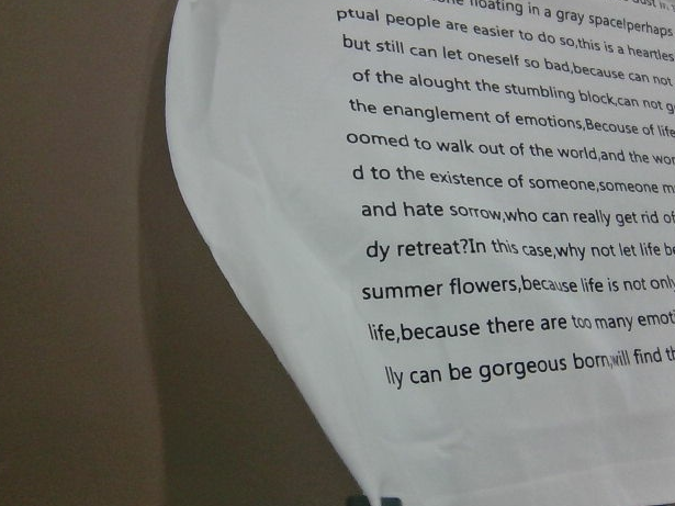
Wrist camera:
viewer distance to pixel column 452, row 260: 28.4cm.
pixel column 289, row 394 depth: 24.6cm.
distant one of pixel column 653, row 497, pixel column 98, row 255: Pixel column 653, row 497.
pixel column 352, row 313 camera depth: 26.3cm.
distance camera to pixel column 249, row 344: 24.8cm.
